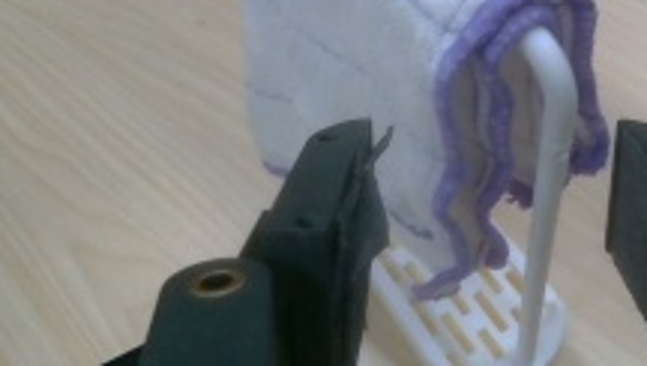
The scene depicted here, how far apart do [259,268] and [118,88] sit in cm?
39.8

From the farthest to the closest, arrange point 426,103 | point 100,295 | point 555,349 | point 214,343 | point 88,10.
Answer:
point 88,10
point 100,295
point 555,349
point 426,103
point 214,343

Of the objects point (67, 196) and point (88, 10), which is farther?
point (88, 10)

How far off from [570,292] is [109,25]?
0.36 meters

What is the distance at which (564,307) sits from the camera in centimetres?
28.1

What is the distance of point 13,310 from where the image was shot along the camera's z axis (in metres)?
0.36

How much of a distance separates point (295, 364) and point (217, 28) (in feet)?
1.34

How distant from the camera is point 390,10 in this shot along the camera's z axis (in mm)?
161

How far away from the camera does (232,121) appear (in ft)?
1.33

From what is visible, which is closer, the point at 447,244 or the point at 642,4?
the point at 447,244

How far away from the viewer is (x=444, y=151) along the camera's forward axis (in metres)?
0.17

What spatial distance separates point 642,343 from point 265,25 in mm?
212

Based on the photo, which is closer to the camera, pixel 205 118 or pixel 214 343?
pixel 214 343

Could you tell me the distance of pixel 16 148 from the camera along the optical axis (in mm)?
427

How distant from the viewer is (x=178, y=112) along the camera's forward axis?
16.51 inches

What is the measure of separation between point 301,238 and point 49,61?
447 mm

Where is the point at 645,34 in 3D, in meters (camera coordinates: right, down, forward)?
(0.205, -0.094, 0.383)

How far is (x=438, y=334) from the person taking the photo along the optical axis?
285mm

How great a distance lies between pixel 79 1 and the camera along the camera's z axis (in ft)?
1.66

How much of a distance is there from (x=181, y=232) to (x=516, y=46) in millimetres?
261

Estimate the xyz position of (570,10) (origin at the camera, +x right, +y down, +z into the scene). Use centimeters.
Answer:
(5.8, -4.1, 14.5)

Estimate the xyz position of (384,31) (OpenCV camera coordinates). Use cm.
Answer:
(1.6, -4.0, 16.8)

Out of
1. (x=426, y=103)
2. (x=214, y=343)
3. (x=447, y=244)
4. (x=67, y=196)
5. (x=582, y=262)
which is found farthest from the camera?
(x=67, y=196)
